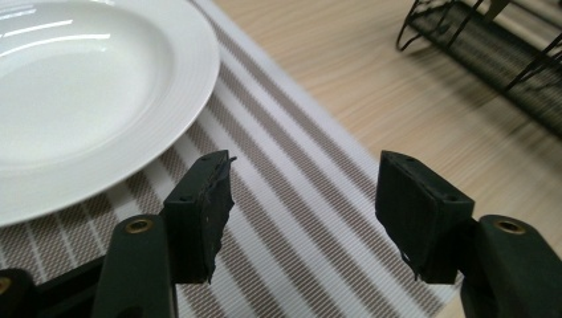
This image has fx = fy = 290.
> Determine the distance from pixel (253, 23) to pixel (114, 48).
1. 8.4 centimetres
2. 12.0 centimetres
2
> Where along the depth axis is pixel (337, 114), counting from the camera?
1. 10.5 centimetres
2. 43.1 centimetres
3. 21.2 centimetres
3
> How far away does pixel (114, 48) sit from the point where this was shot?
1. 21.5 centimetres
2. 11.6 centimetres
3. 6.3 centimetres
1
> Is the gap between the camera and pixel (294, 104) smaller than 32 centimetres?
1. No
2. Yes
2
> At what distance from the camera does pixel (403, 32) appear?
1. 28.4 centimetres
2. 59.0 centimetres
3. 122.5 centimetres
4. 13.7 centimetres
1
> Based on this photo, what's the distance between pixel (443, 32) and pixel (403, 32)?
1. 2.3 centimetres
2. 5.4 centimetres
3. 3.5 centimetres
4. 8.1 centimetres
3
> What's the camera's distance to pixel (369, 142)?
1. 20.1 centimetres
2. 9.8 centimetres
1
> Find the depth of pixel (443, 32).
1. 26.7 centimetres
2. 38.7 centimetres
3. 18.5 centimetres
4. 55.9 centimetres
1
